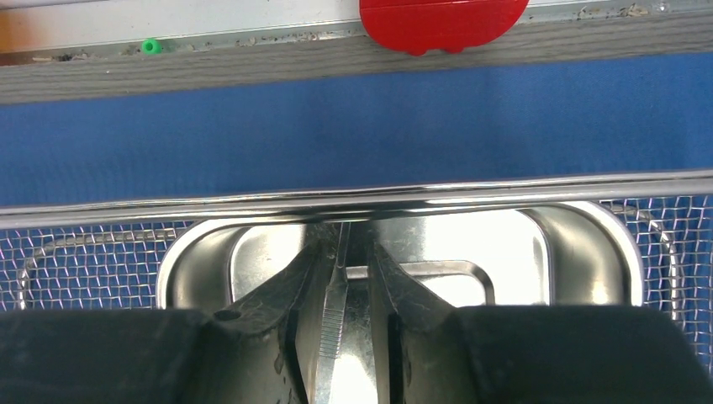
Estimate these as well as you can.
The camera is separated from the surface at 649,245 by 15.7 cm.
Of the surface at 606,188 and the surface at 185,119, the more remote from the camera is the surface at 185,119.
The surface at 100,293 and the surface at 649,245 sit about 25.2 cm from each other.
